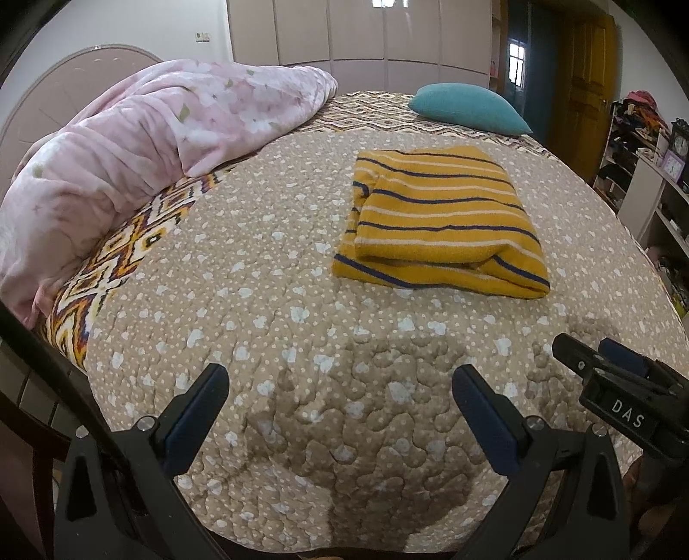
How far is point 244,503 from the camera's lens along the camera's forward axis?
122mm

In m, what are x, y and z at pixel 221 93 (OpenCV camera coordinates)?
(-0.269, -0.438, 0.432)

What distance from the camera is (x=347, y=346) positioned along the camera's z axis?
0.631 ft

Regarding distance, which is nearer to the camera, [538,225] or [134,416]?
[134,416]

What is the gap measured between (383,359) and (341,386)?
0.119ft

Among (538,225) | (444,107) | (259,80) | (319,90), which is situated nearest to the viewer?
(538,225)

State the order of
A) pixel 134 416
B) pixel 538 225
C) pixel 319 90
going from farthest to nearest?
pixel 319 90 > pixel 538 225 > pixel 134 416

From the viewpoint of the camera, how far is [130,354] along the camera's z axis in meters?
0.181

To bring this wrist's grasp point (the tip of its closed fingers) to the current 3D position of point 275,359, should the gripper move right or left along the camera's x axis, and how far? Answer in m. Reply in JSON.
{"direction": "left", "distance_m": 0.047}

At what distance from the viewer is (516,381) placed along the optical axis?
0.526 ft

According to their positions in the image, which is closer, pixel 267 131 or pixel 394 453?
pixel 394 453

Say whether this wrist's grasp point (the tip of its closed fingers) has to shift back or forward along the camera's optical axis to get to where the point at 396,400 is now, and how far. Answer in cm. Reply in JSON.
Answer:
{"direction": "forward", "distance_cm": 3.2}

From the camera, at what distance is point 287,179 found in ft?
1.305

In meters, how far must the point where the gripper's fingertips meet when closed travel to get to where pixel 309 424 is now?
0.062

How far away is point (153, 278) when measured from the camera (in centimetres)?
25.8

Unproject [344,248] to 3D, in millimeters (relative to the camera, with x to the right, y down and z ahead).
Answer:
(3, -36, 236)

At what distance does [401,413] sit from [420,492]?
0.058 m

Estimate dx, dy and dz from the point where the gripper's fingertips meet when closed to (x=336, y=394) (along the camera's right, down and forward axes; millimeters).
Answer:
(-3, 36, 35)

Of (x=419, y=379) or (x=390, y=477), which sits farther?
(x=419, y=379)

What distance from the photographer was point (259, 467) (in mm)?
139

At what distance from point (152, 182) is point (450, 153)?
555mm

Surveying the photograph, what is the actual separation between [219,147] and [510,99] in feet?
11.050

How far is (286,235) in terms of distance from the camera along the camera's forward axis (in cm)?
29.7

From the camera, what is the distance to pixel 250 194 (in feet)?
1.226

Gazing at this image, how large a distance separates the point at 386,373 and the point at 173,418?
0.141 m

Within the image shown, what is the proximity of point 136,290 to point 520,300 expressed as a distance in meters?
0.413

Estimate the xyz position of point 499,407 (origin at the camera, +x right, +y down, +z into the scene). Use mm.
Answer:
(54, 41, 72)
